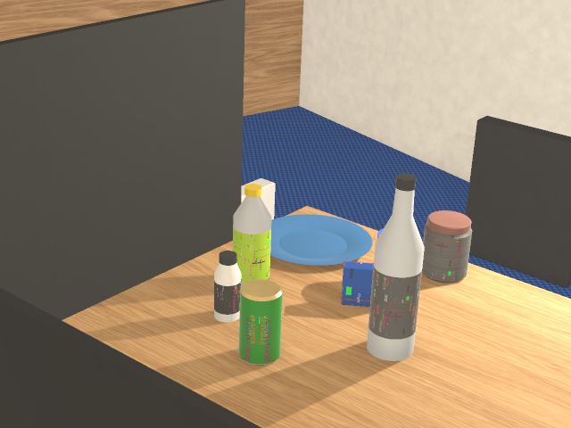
If you measured from the camera, would the plate at (318, 240) or the surface at (246, 50) be closer?
a. the plate at (318, 240)
b. the surface at (246, 50)
a.
If you measured straight from the plate at (318, 240) to the jar at (446, 246) with a ruler, what would you get?
a. 76 cm
b. 123 cm
c. 47 cm
d. 29 cm
d.
How far away from the viewer does the jar at (446, 246) sit?
a. 176 cm
b. 41 cm
c. 85 cm
a.
I'd like to know the distance between the bottle at (227, 287) and the surface at (43, 123).
a. 45 cm
b. 30 cm
a.
the surface at (265, 325) vs the surface at (426, 257), which is further away
a. the surface at (426, 257)
b. the surface at (265, 325)
a.
Range to the bottle at (227, 287)?
a. 161 cm
b. 111 cm
a.
